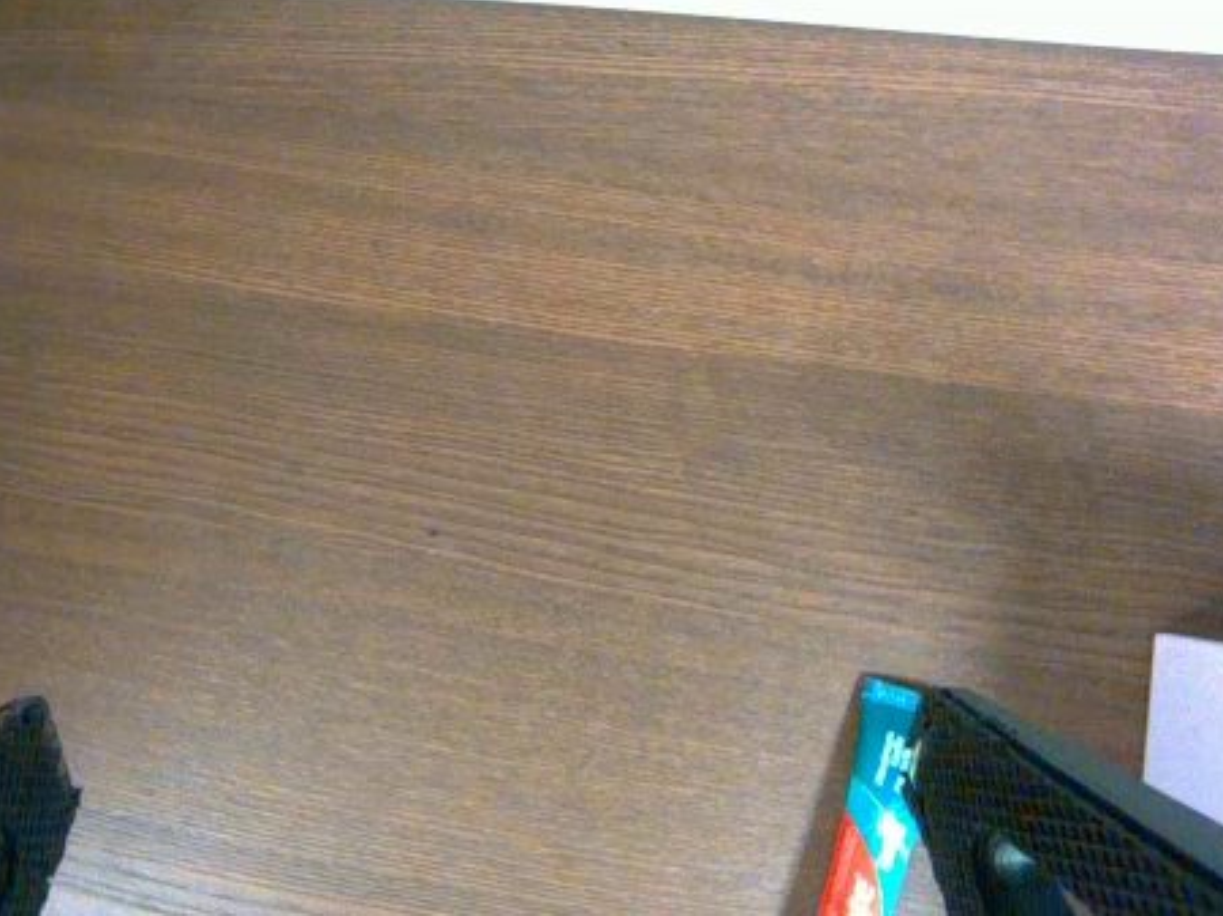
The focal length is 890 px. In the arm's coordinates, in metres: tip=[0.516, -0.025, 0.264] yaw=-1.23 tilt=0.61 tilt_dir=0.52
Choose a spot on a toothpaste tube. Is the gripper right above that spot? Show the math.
Toothpaste tube: pixel (881, 833)
Where the gripper would land: (575, 606)
Offset right in the picture: about 0.113 m
Offset up in the picture: about -0.079 m
Picture right, in the arm's axes = (cos(yaw), sin(yaw)) = (cos(-1.23), sin(-1.23)) = (0.334, -0.942)
Picture up, in the arm's axes = (-sin(yaw), cos(yaw)) = (0.942, 0.334)
Move = offset right * picture right + offset up * picture up = 0.113 * (0.334, -0.942) + (-0.079) * (0.942, 0.334) = (-0.037, -0.133) m
Goal = tip + move = (0.516, -0.025) + (-0.037, -0.133) = (0.479, -0.158) m
Length of the move = sqrt((-0.037)^2 + (-0.133)^2) = 0.138 m
Lined up (within 0.02 m)? 0.138 >= 0.02, so no
